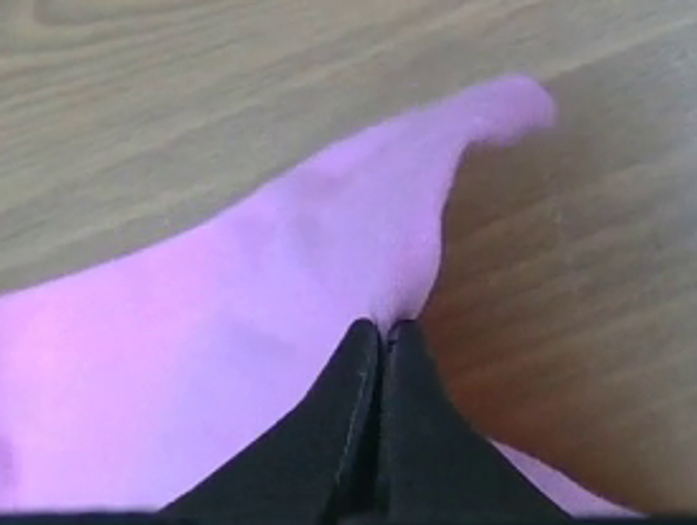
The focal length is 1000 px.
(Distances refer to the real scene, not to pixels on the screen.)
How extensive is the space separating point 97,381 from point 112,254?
3.2 cm

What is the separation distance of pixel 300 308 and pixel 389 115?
0.162ft

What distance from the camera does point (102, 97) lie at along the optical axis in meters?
0.251

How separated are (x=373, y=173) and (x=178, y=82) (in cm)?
5.5

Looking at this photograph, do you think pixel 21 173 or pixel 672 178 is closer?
pixel 672 178

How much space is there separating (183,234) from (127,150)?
0.084 ft

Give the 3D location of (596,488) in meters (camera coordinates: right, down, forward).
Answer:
(0.056, 0.050, 0.222)

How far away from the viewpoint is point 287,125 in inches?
9.36

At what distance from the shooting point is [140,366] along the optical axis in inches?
9.87

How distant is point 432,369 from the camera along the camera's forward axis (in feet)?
0.408

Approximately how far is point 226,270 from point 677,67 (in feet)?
0.376

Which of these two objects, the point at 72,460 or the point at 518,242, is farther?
the point at 72,460

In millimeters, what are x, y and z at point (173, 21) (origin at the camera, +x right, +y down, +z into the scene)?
(-43, -59, 244)

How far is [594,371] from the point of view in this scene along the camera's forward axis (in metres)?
0.221

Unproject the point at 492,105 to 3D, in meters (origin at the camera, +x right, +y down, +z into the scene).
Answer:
(0.033, -0.036, 0.224)

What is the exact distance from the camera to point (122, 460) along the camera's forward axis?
252mm

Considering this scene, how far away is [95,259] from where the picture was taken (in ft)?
0.832

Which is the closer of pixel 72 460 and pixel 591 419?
pixel 591 419

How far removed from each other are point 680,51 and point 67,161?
151 millimetres

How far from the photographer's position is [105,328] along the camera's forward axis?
253 millimetres

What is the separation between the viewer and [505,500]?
0.083 m
